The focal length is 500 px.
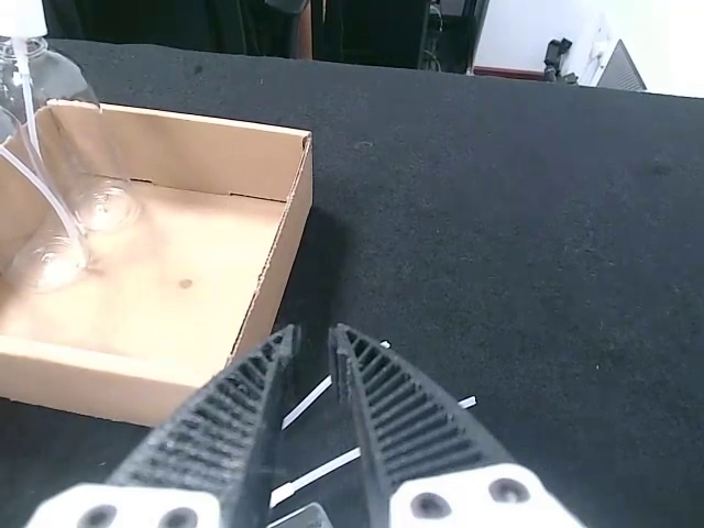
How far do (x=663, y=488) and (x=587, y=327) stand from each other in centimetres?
9.2

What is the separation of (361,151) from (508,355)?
0.203 m

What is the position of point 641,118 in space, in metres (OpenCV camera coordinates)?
(0.263, -0.124, 0.443)

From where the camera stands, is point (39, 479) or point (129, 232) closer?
point (39, 479)

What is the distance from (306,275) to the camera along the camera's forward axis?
31.9 centimetres

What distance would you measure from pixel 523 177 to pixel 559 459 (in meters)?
0.216

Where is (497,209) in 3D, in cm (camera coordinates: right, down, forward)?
(11.2, -3.6, 36.4)

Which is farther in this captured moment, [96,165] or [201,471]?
[96,165]

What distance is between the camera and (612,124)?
437 mm

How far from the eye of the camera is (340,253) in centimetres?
33.3

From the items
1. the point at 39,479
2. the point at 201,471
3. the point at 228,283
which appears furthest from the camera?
the point at 228,283

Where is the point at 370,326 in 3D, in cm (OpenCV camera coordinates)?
(1.5, 4.0, 29.4)

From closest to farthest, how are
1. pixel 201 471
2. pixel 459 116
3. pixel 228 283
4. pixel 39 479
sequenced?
pixel 201 471, pixel 39 479, pixel 228 283, pixel 459 116

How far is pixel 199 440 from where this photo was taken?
0.089 m

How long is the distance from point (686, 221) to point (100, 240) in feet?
1.345

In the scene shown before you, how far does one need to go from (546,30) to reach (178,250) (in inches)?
64.56

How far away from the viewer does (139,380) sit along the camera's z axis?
0.678 ft

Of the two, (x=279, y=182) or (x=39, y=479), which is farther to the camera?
(x=279, y=182)

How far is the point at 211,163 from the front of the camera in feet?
1.112

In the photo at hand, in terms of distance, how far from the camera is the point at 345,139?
0.416 meters

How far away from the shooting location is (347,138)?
416mm

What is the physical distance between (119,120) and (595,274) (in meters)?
0.327

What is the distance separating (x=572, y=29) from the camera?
155.7cm
